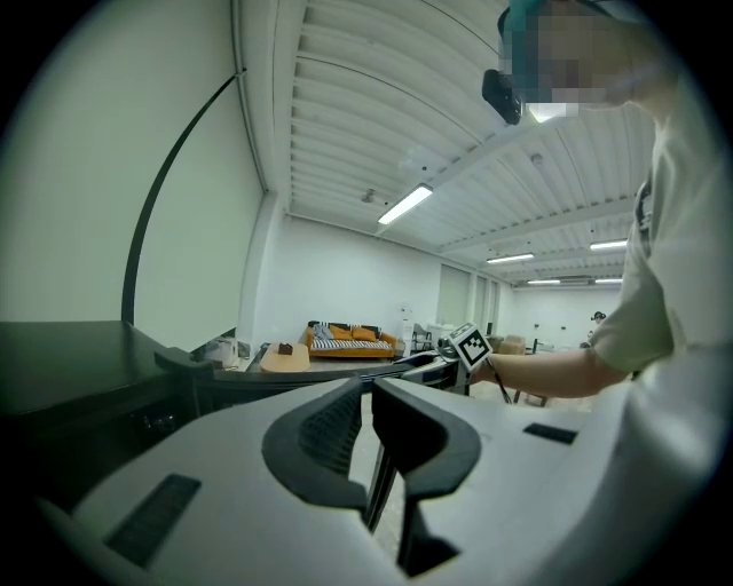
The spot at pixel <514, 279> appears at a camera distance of 4.94m.
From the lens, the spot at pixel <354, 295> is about 3.87m away.
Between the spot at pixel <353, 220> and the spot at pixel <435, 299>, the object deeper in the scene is the spot at pixel <435, 299>.
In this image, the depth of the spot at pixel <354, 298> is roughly 3.87m.
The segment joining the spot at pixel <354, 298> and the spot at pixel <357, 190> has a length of 2.20m.
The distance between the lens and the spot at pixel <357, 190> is 2.61m.
